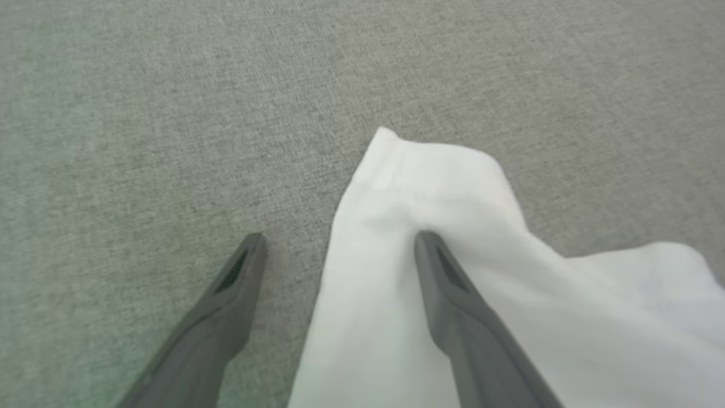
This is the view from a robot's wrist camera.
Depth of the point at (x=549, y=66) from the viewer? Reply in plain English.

From the viewpoint of this photo, the point at (x=549, y=66) is 15.1 cm away.

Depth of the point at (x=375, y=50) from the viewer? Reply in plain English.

From the viewpoint of this photo, the point at (x=375, y=50) is 14.4 cm away.

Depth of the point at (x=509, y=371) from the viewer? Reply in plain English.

From the viewpoint of this photo, the point at (x=509, y=371) is 6.7 cm away.

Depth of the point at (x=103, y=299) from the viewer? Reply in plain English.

From the viewpoint of this photo, the point at (x=103, y=299) is 8.6 cm away.

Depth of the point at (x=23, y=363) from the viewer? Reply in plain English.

From the viewpoint of this photo, the point at (x=23, y=363) is 7.7 cm away.

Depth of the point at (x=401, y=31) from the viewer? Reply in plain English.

From the viewpoint of this photo, the point at (x=401, y=31) is 15.0 cm away.

